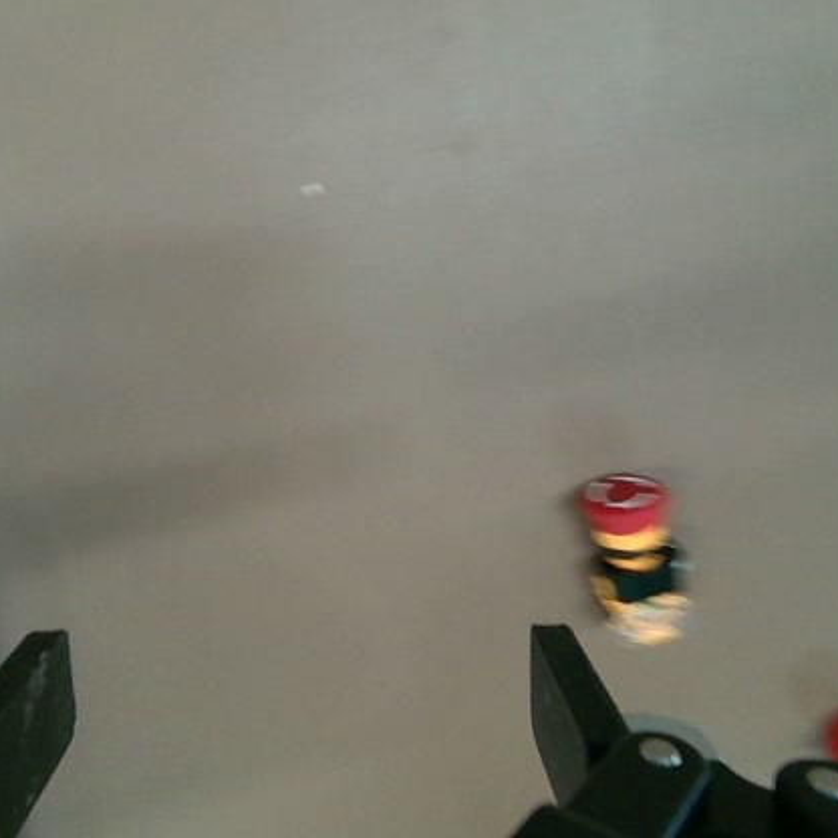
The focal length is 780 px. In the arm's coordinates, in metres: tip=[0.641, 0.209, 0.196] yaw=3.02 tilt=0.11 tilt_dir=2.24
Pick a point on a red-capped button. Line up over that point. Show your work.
Red-capped button: pixel (631, 554)
Spot straight below the gripper: (292, 404)
Error right in the image: about 0.158 m
Error up in the image: about -0.072 m
Image right, in the arm's axes = (cos(yaw), sin(yaw)) = (cos(3.02), sin(3.02)) = (-0.993, 0.121)
Image up, in the arm's axes = (-sin(yaw), cos(yaw)) = (-0.121, -0.993)
Move = error right * image right + error up * image up = 0.158 * (-0.993, 0.121) + (-0.072) * (-0.121, -0.993) = (-0.148, 0.091) m
Goal = tip + move = (0.641, 0.209) + (-0.148, 0.091) = (0.493, 0.300) m
Distance to move = sqrt((-0.148)^2 + 0.091^2) = 0.174 m
Lined up before the move (within 0.02 m)? 0.174 >= 0.02, so no
